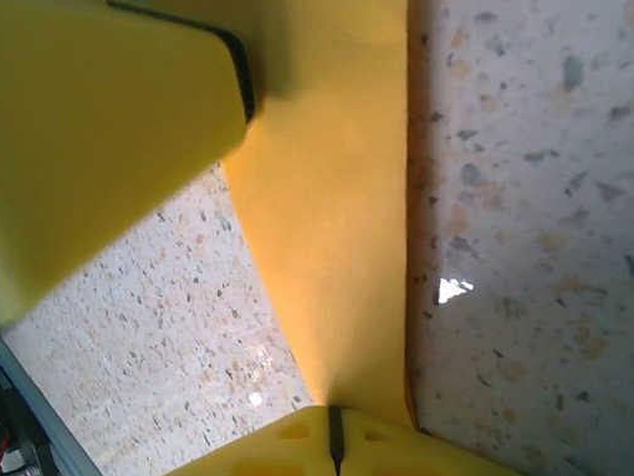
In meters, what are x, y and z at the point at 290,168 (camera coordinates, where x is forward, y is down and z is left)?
(0.082, -0.012, 0.004)

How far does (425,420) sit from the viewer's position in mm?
77

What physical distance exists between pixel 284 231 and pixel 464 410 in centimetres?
4.2

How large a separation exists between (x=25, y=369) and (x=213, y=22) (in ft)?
1.143

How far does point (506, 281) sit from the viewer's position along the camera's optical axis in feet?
0.198

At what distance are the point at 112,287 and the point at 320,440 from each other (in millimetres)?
118

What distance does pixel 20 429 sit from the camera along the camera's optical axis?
385 mm

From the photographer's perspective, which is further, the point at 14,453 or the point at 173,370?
the point at 14,453

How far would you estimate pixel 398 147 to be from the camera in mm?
66

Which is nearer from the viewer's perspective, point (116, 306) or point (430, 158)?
point (430, 158)

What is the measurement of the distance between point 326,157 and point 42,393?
1.084 feet

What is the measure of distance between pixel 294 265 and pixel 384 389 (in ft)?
0.088

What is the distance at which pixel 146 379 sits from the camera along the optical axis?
6.63 inches

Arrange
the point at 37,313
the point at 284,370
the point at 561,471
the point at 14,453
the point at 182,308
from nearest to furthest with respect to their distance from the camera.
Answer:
the point at 561,471
the point at 284,370
the point at 182,308
the point at 37,313
the point at 14,453

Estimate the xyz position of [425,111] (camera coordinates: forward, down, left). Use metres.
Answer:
(0.063, -0.016, -0.014)

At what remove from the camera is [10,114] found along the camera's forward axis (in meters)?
0.047

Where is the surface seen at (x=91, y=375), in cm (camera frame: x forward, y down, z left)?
(22.2, 6.3, 10.3)

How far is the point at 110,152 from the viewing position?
0.055m

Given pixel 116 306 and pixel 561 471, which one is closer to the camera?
pixel 561 471

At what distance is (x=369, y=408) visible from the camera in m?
0.084

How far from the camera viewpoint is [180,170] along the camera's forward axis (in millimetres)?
62

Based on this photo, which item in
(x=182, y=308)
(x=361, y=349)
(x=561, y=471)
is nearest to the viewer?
(x=561, y=471)

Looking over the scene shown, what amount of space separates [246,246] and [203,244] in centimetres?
1.7
